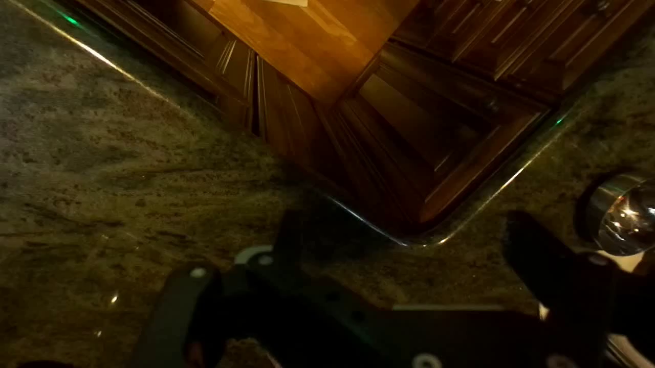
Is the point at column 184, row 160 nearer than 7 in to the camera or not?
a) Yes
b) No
b
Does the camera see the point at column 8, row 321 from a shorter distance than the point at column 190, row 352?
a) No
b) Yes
a
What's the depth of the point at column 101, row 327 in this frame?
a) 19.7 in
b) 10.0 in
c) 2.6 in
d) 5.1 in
a
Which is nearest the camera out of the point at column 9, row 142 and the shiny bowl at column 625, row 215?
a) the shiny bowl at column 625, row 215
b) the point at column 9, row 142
b
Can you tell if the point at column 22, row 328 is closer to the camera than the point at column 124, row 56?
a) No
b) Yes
a
